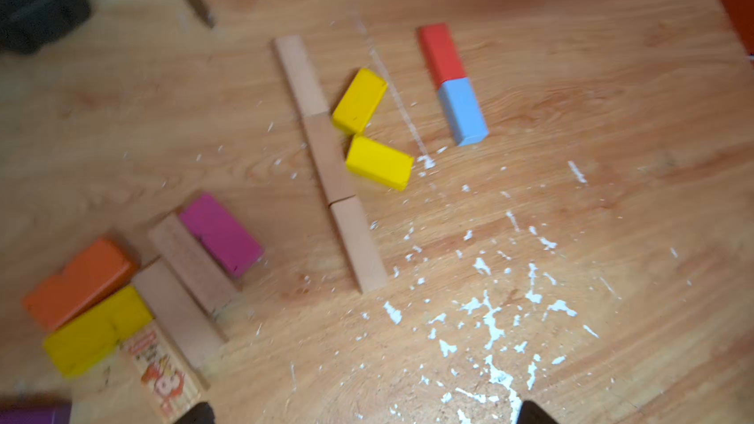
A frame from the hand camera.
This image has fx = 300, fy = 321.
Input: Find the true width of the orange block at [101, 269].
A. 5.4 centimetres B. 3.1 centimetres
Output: B.
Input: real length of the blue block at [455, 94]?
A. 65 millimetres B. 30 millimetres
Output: A.
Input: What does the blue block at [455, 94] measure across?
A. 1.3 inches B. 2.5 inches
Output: A.
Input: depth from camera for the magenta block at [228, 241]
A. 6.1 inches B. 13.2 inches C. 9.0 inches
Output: C.
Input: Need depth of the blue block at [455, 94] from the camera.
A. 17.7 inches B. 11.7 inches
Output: B.
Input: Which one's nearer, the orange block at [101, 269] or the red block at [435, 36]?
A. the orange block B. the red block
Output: A.
